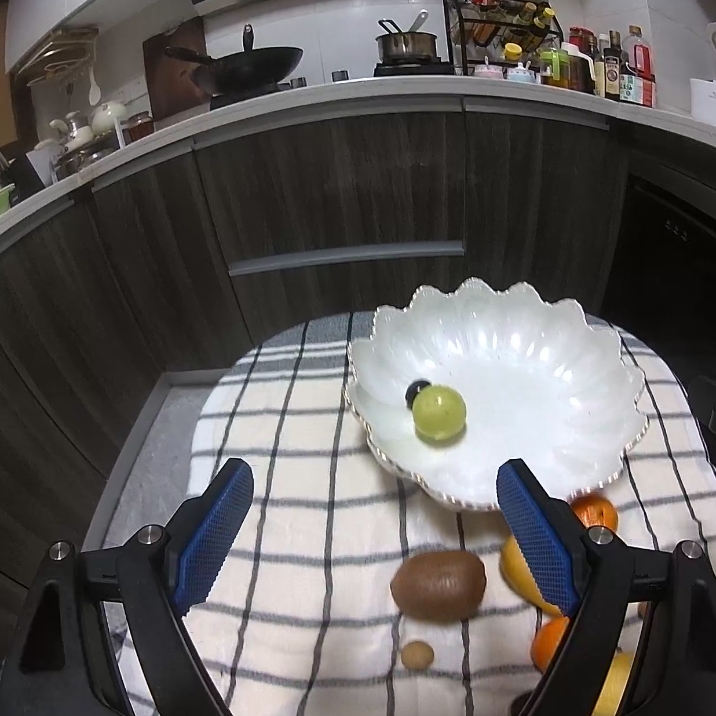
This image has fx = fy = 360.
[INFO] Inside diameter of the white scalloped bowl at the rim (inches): 10.5 inches
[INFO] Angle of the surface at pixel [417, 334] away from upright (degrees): 40°
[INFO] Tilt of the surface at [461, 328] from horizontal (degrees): 48°
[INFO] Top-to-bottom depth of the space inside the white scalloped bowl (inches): 2.4 inches
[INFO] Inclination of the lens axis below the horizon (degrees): 39°
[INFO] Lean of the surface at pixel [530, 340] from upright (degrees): 45°
